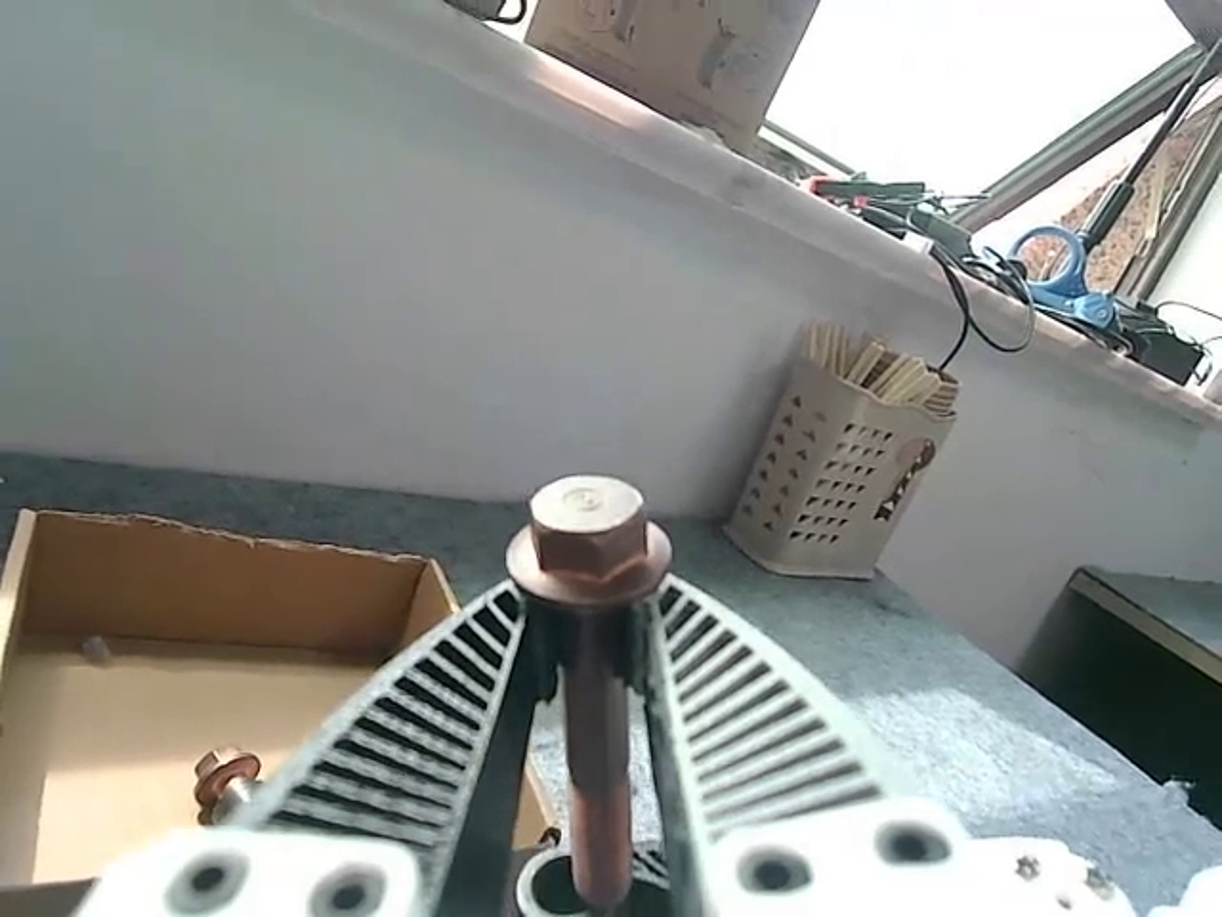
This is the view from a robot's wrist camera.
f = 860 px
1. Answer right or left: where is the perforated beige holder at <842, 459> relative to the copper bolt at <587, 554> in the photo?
right
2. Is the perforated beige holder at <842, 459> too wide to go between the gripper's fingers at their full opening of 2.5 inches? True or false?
true
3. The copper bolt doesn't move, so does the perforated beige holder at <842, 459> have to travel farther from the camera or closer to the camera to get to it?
closer
